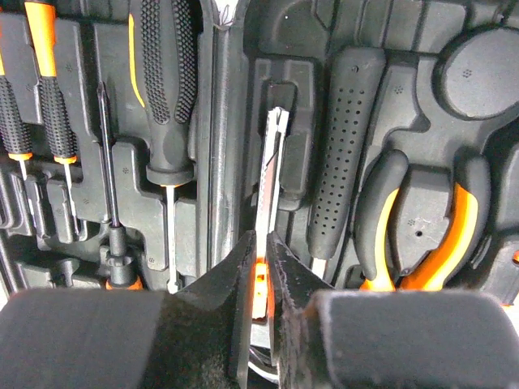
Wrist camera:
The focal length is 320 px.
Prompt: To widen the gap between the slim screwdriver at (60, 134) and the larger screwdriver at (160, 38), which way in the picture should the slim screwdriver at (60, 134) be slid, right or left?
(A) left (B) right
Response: (A)

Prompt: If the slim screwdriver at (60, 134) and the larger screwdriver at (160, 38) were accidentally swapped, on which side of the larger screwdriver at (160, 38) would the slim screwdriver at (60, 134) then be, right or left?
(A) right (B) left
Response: (A)

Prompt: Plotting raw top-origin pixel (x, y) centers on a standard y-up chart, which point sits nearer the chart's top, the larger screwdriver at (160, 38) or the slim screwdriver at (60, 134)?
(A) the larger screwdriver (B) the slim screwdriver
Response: (B)

